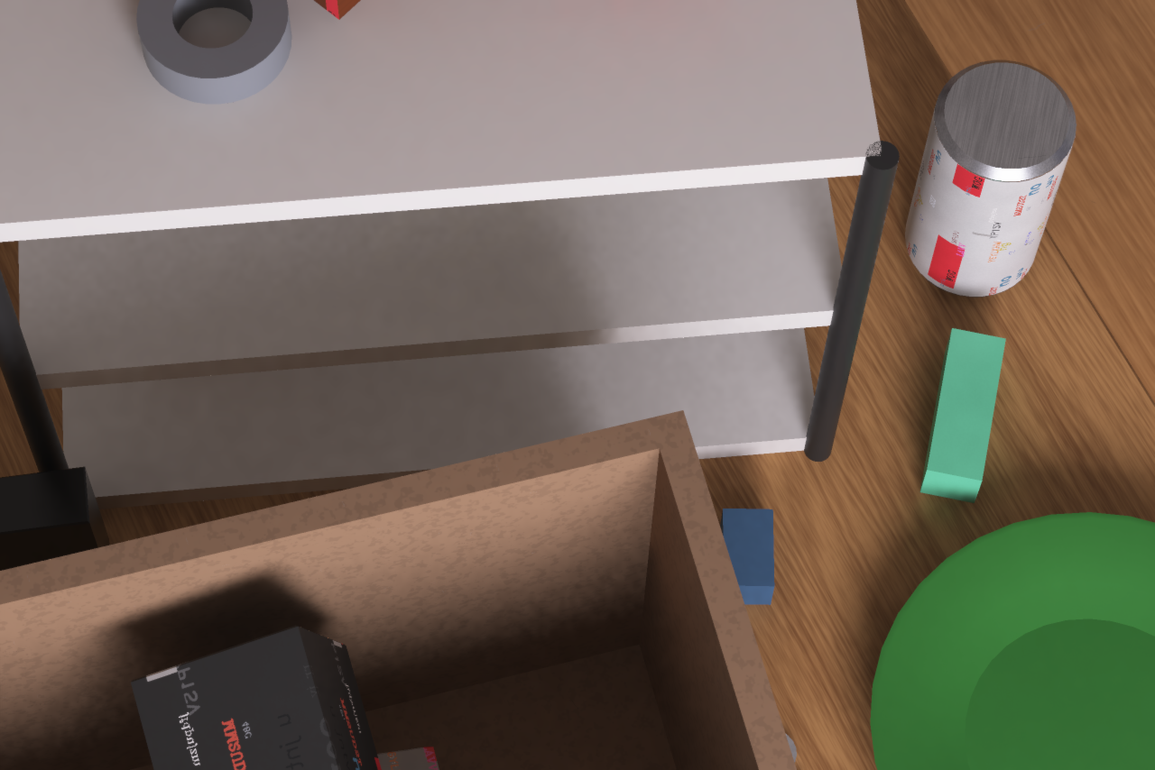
Tell me how far into the scene the block at pixel (751, 551) sits, measured from the camera. Report lengths in m. Use a full sentence. The block at pixel (751, 551) is at a depth of 1.33 meters.
Does the spot at (1008, 171) or the spot at (776, 160) sit farther from the camera? Use a full sentence. When the spot at (1008, 171) and the spot at (776, 160) are compared by camera distance, the farther is the spot at (1008, 171).
From the camera, how far is the can at pixel (988, 177) (m)? Use a full sentence. The can at pixel (988, 177) has a depth from the camera of 1.31 meters.
Depth of the spot at (289, 343) from the viewer (m)? Use a full sentence. The picture puts the spot at (289, 343) at a depth of 1.23 meters.
What's the depth to the spot at (1143, 377) (m)? Use a full sentence. The distance between the lens and the spot at (1143, 377) is 2.09 meters.
